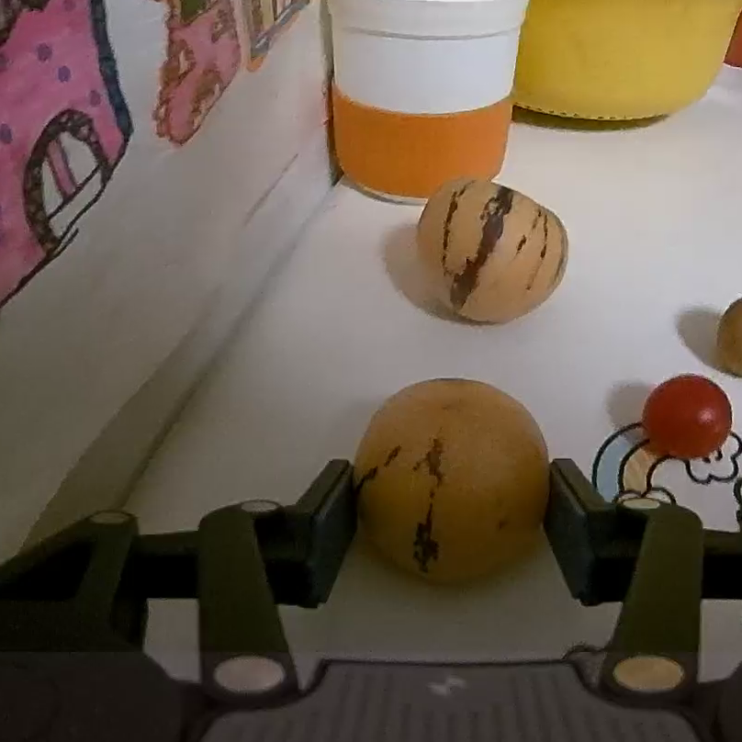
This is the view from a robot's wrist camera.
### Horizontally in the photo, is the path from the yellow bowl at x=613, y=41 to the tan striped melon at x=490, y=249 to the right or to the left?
left

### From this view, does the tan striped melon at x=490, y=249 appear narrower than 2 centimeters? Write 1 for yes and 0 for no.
0

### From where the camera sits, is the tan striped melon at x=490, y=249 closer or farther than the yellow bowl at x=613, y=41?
closer

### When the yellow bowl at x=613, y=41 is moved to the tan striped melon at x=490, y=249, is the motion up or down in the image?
down

